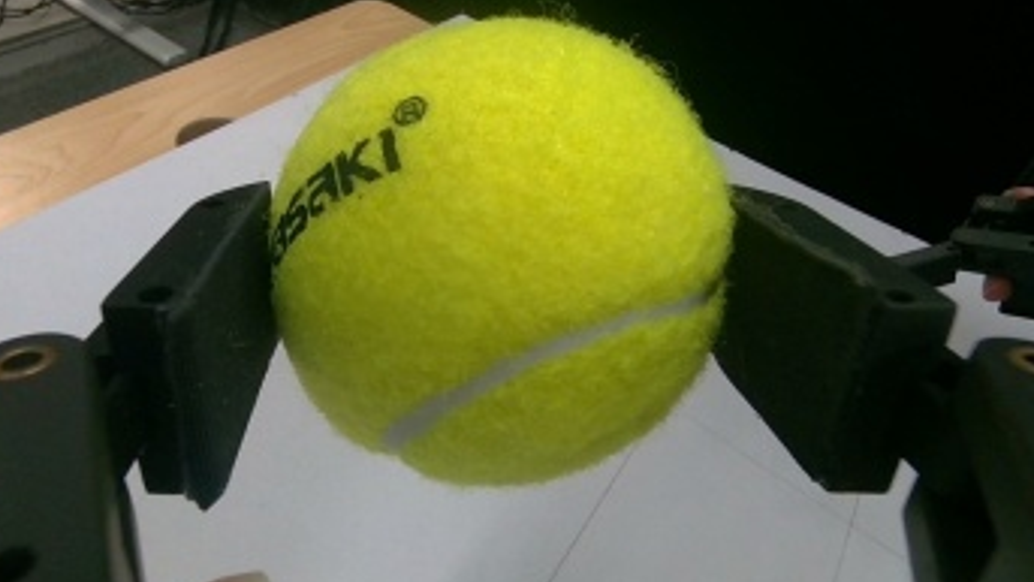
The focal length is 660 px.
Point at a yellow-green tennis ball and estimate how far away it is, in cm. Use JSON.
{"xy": [504, 212], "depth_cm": 6.3}
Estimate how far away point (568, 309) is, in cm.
6.4
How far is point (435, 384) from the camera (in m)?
0.068
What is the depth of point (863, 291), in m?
0.074
